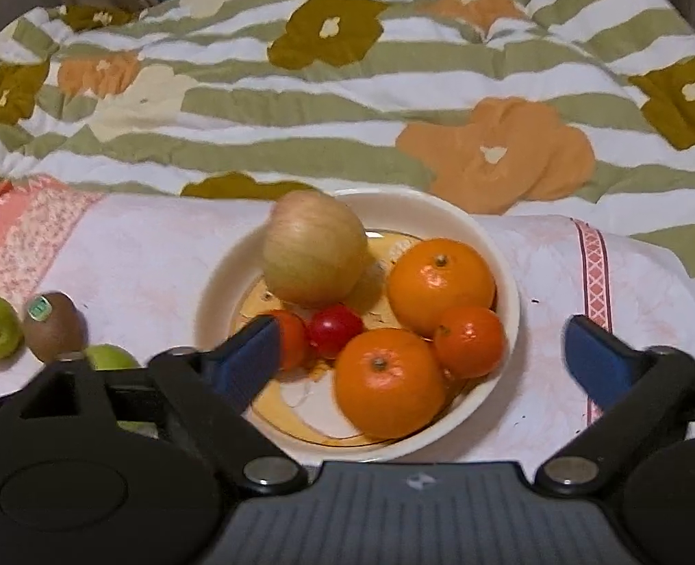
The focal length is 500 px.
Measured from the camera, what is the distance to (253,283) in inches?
14.13

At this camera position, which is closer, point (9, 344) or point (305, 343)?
point (305, 343)

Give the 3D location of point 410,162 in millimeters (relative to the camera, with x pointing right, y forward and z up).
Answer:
(86, 684, 164)

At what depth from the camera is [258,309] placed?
346mm

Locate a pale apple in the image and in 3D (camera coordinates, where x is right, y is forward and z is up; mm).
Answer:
(314, 249), at (-19, 291, 18)

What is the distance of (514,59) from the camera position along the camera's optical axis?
75.0 cm

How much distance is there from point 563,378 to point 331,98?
668mm

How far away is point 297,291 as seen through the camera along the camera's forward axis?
0.302 meters

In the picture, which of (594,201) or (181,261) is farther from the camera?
(594,201)

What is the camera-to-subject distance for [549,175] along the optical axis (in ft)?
2.042

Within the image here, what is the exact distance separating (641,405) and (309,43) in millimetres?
984

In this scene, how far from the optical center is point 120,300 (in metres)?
0.383

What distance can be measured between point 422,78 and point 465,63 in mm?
77

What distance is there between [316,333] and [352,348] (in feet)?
0.124

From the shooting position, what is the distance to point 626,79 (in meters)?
0.714

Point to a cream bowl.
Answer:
[501,273]

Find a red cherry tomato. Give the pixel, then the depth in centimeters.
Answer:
(335, 327), 29.5 centimeters

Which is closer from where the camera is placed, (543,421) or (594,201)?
(543,421)

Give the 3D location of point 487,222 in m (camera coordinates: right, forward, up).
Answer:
(0.105, 0.371, 0.044)

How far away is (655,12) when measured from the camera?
29.37 inches

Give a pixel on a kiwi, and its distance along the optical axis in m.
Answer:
[54, 324], 0.336 m
